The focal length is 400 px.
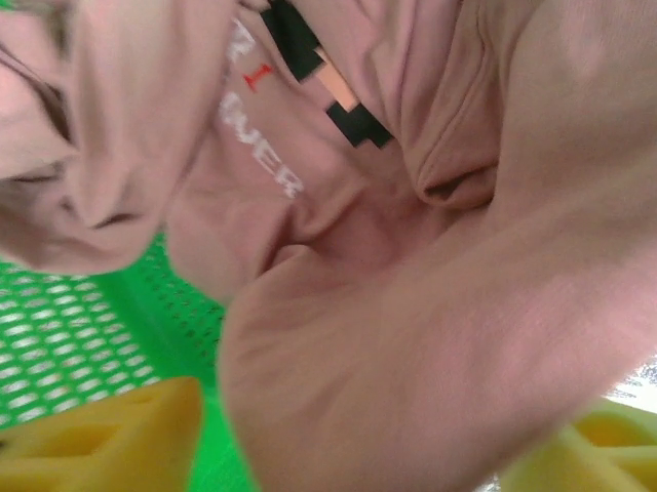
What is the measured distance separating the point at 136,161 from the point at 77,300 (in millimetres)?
88

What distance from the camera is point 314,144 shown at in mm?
159

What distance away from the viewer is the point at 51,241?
0.210 m

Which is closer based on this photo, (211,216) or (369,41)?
(369,41)

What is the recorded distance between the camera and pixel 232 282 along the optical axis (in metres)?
0.175

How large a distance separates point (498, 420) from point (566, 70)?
6.5cm

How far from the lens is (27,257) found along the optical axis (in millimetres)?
198

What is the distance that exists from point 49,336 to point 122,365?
1.42 inches

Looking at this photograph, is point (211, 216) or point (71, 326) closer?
point (211, 216)

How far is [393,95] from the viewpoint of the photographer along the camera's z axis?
14.5 cm

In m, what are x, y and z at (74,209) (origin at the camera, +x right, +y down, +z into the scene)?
(-0.138, -0.020, 0.212)

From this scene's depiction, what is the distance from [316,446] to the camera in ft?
0.247

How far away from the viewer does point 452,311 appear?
68mm

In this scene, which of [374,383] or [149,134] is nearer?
[374,383]

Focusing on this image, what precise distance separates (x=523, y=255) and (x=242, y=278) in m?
0.126

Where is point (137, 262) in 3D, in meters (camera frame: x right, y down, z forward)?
(-0.110, 0.009, 0.224)

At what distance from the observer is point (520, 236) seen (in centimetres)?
7.2
